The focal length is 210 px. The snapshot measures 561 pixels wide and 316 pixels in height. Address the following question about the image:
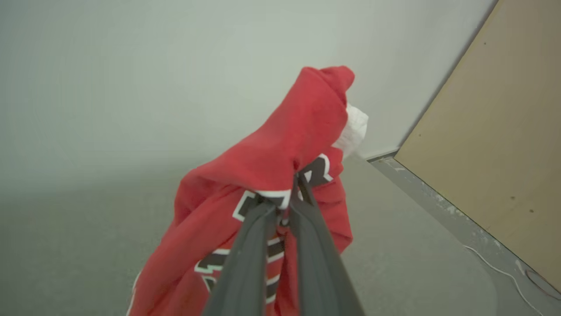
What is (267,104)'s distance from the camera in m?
0.608

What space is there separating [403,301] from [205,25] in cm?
60.5

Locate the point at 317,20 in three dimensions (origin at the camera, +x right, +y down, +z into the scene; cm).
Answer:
(9.3, -37.5, 53.2)

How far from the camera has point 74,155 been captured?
0.415 meters

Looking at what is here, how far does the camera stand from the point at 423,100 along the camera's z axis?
3.745ft

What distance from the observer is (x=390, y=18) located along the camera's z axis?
650mm

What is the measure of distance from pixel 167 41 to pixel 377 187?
0.574 m

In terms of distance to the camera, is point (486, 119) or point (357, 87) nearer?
point (357, 87)

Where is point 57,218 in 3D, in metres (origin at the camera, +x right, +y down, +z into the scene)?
(-0.303, 0.069, 0.272)

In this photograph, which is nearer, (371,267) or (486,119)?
(371,267)

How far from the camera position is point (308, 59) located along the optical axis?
0.590m

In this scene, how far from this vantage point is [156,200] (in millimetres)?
339

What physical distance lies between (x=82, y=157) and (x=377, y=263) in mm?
613

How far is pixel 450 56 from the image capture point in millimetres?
1010

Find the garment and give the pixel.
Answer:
[271,162]

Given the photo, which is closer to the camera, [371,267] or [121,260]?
[121,260]

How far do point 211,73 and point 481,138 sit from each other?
1.256m

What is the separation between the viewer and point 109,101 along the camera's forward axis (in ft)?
1.305

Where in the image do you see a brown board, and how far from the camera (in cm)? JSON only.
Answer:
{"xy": [495, 131], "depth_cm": 94.3}
